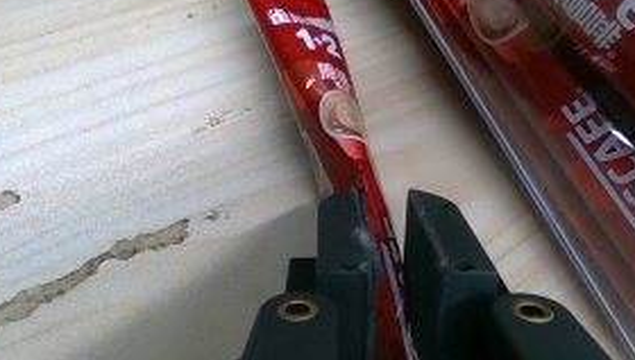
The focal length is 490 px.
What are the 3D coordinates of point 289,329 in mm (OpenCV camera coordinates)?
(-4, 20, 66)

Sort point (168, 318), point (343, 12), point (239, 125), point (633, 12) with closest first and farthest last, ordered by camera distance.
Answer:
point (633, 12) < point (168, 318) < point (239, 125) < point (343, 12)

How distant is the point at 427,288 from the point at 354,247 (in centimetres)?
1.4

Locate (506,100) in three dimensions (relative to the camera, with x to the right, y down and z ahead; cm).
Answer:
(4.4, -1.9, 11.4)

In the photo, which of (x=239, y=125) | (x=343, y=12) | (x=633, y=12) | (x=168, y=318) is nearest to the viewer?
(x=633, y=12)

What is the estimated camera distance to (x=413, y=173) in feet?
0.428

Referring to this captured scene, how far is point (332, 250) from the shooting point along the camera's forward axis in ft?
0.261

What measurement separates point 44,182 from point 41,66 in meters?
0.031

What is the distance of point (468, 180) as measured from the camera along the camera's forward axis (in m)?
0.132

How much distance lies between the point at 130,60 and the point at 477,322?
106 millimetres

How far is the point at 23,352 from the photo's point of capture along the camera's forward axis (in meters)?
0.100

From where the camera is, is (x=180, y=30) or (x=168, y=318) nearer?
(x=168, y=318)

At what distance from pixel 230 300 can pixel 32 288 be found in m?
0.041

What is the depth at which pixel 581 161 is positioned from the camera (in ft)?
0.337

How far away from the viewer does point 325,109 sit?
3.87 inches

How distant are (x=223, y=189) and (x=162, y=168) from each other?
15 millimetres

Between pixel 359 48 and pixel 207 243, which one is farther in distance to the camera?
pixel 359 48

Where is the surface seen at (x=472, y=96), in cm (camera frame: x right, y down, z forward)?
(3.9, -2.1, 12.2)

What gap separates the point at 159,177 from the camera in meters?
0.119

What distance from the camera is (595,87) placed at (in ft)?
0.310

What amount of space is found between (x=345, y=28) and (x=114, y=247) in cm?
8.7

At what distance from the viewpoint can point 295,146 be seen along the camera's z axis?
12.8 centimetres

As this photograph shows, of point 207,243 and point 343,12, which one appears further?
point 343,12
